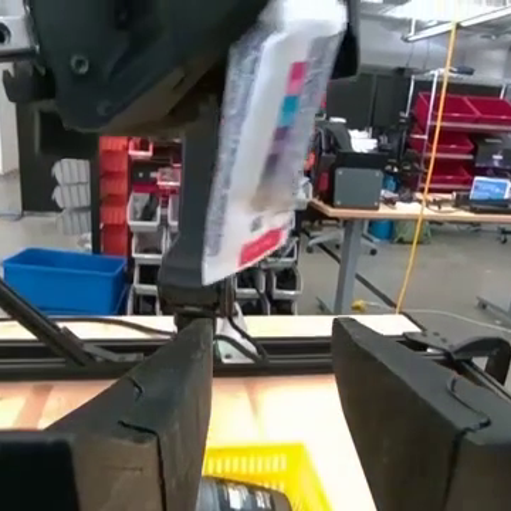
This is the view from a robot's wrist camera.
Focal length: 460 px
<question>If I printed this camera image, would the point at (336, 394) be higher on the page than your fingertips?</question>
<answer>no</answer>
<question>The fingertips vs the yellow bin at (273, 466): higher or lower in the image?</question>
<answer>higher</answer>
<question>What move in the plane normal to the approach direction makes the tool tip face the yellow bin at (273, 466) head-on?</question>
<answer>right by 29 millimetres / down by 248 millimetres</answer>
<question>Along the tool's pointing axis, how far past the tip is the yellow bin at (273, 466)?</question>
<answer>roughly 207 millimetres</answer>
